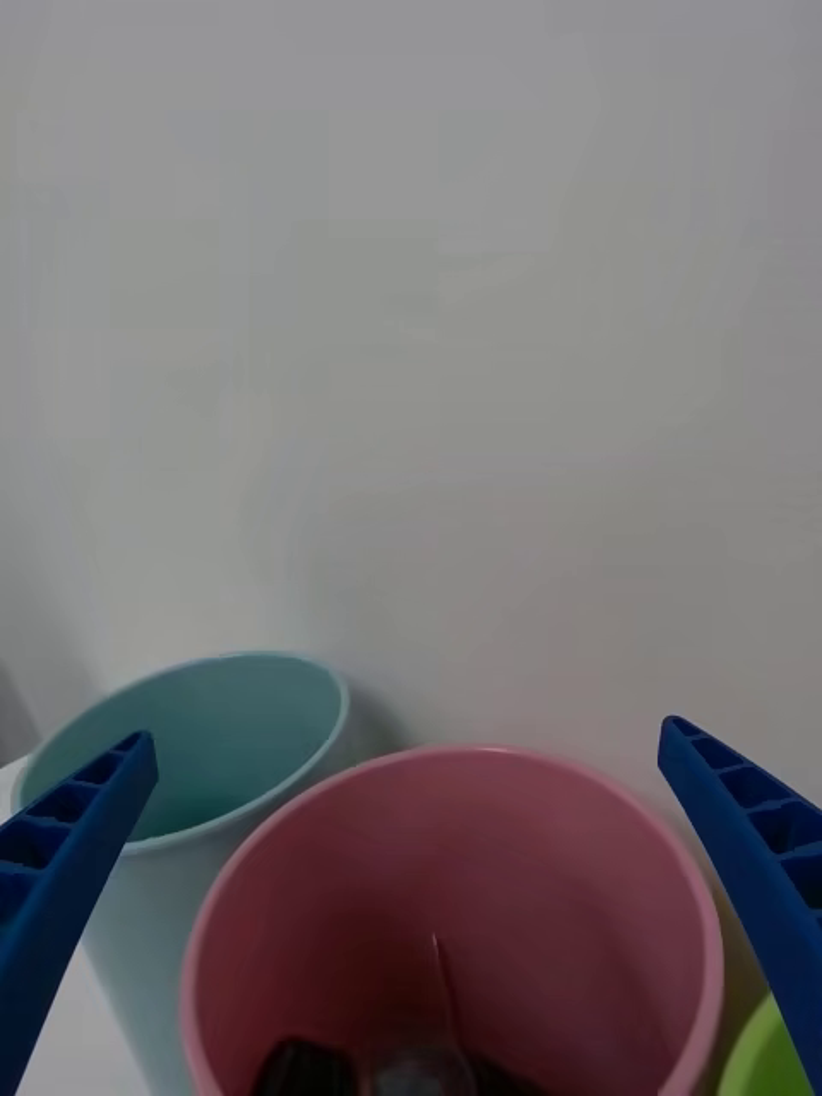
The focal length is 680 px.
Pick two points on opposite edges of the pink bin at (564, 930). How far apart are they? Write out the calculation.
Real size ≈ 16.6 cm
Edge pixels: (197, 922), (716, 922)
Apparent size = 716 - 197 = 519 px
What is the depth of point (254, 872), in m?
0.257
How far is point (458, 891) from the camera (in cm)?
30.6
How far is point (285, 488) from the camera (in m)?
0.382
